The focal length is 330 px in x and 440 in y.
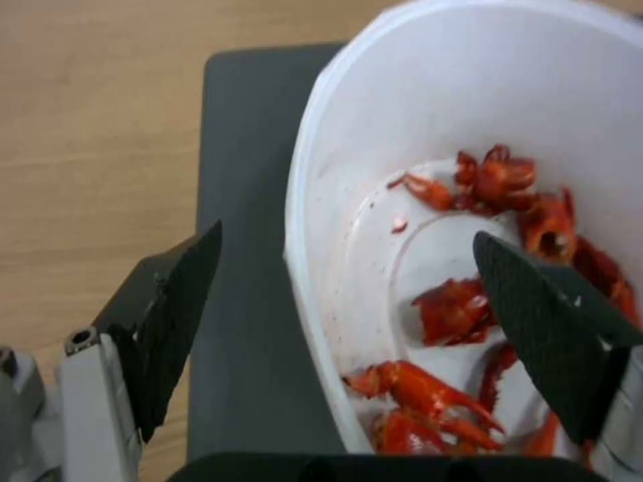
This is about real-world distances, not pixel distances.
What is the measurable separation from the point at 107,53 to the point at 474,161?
369mm

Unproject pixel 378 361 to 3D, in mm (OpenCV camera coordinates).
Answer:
(36, 57, 205)

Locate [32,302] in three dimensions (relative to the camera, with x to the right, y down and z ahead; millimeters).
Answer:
(-202, 32, 224)

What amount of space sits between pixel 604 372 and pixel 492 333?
0.465 ft

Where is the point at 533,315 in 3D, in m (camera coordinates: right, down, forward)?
(0.061, 0.016, 0.093)

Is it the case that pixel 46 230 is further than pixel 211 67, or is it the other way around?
pixel 211 67

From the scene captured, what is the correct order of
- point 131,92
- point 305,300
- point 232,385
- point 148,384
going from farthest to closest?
point 131,92 → point 232,385 → point 305,300 → point 148,384

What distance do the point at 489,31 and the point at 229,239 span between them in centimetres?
20.5

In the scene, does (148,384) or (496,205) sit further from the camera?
(496,205)

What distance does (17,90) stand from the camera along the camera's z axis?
12.21 inches

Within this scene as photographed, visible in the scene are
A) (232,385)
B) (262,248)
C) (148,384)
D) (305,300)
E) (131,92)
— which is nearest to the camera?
(148,384)

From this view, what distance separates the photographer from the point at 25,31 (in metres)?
0.348

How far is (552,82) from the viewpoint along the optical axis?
19.9cm

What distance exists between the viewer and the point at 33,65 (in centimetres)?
32.7

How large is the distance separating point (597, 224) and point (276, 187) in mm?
224

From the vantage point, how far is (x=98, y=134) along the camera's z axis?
291 millimetres

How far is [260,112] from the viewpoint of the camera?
30.8cm

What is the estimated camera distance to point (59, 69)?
0.326m

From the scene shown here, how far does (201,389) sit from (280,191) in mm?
128

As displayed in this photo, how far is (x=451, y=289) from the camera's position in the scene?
20.4 centimetres

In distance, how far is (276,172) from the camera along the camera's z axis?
0.278 meters

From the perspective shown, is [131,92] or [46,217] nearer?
[46,217]

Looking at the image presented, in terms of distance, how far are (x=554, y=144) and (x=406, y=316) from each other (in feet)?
0.419
